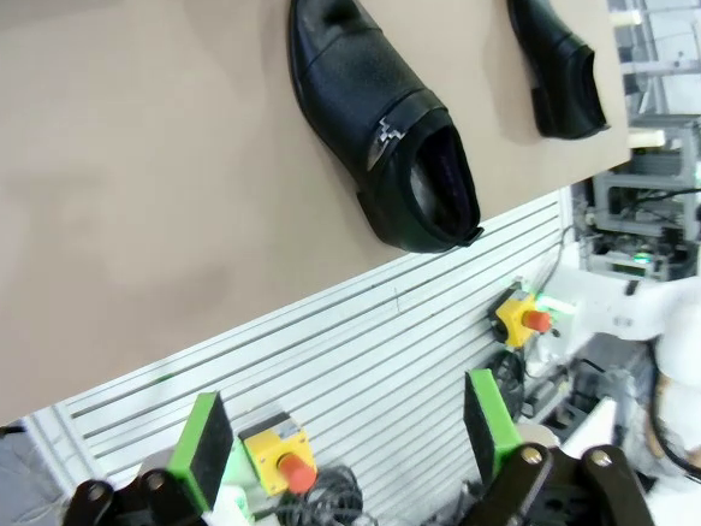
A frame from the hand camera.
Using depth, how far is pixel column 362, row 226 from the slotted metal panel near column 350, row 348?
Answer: Estimated: 24.4 cm.
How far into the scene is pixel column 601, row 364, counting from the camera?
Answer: Looks like 265.0 cm.
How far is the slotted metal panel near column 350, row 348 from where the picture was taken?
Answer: Depth: 61.0 cm.
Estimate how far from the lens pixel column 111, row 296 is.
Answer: Pixel column 111, row 296 sits about 29.9 cm away.
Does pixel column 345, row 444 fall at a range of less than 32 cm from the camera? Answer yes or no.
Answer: no
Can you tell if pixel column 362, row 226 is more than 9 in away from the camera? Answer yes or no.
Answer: yes
